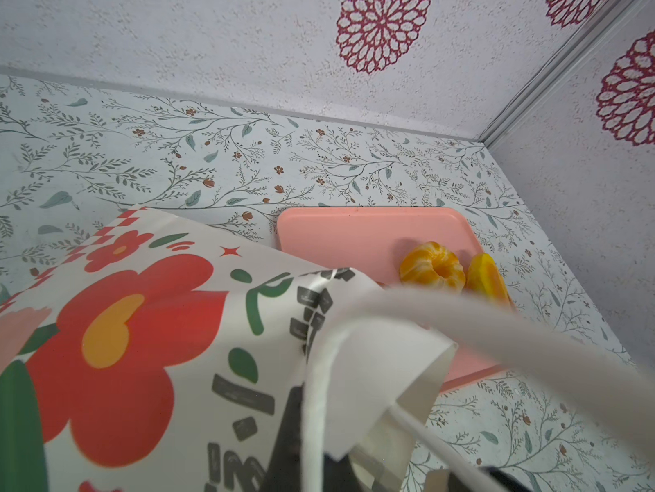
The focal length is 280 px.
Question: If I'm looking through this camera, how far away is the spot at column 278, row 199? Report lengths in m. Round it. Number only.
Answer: 0.43

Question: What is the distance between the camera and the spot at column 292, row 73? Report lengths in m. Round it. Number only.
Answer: 0.52

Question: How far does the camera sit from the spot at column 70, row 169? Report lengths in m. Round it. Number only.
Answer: 0.33

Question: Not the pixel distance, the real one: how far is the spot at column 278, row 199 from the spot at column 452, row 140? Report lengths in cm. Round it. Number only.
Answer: 53

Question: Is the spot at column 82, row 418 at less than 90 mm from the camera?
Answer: no

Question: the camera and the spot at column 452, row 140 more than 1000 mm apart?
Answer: no

